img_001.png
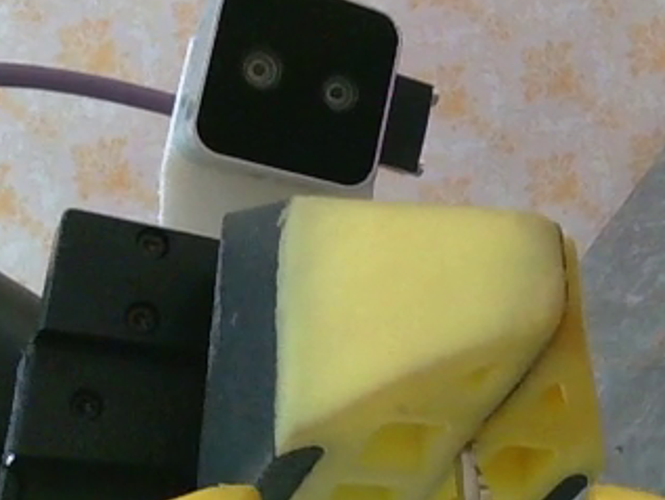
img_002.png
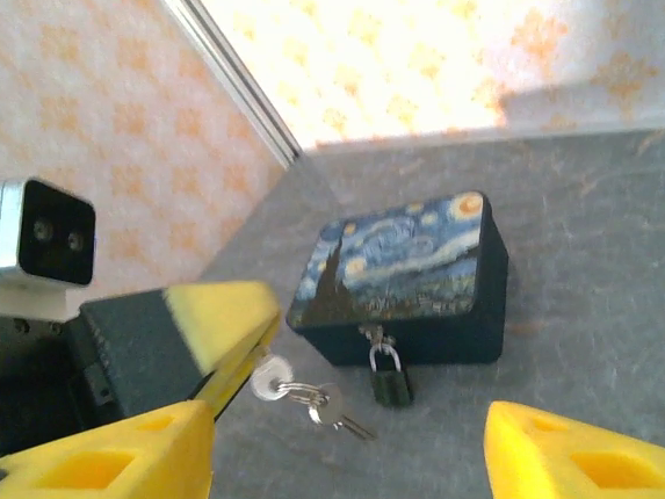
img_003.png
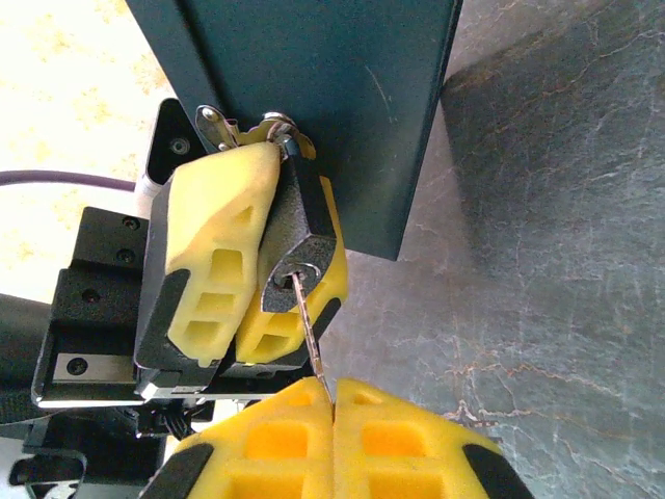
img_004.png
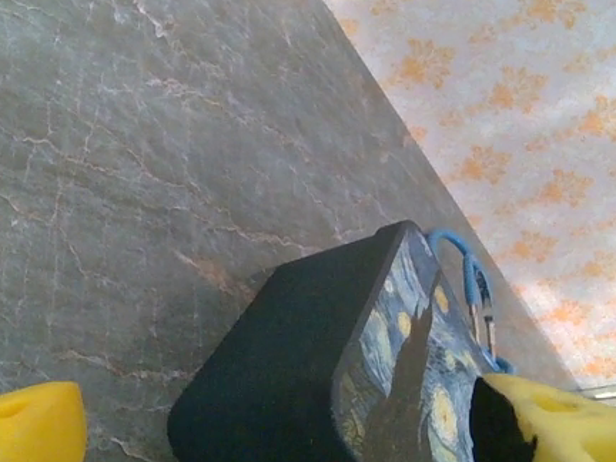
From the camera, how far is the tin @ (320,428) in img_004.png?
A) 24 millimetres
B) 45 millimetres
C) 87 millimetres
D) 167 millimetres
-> D) 167 millimetres
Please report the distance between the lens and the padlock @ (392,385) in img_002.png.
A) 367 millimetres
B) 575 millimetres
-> A) 367 millimetres
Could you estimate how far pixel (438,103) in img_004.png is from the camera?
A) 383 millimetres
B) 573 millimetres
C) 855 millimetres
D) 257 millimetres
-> B) 573 millimetres
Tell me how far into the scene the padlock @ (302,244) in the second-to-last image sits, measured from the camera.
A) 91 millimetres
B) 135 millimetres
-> A) 91 millimetres
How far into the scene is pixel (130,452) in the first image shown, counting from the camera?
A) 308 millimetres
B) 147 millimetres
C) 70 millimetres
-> B) 147 millimetres
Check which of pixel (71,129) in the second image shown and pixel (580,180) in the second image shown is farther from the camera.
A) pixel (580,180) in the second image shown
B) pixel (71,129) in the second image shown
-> B) pixel (71,129) in the second image shown
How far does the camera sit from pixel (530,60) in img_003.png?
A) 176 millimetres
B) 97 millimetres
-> A) 176 millimetres
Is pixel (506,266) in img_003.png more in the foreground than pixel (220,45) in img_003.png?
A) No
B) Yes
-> A) No
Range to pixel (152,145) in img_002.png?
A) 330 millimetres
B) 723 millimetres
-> B) 723 millimetres
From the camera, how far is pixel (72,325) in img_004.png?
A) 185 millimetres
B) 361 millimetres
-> A) 185 millimetres
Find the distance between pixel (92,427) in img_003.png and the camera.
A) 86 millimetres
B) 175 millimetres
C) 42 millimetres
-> B) 175 millimetres
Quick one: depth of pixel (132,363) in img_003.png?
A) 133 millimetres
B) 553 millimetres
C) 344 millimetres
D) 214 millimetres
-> A) 133 millimetres
